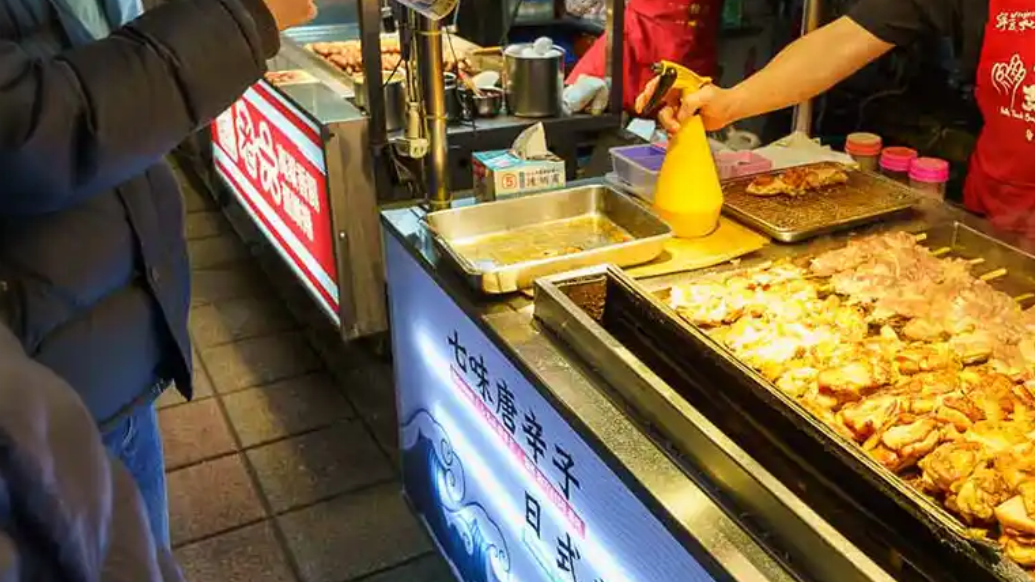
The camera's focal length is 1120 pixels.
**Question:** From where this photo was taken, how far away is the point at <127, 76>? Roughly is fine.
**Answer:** around 1.09 m

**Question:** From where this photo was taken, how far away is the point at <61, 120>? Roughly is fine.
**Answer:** around 1.04 m

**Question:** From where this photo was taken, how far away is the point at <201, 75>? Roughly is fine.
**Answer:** around 1.15 m

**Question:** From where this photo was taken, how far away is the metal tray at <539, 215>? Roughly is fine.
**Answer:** around 1.56 m

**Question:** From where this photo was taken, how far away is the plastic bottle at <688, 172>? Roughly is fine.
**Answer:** around 1.45 m

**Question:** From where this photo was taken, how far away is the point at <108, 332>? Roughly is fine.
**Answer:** around 1.18 m

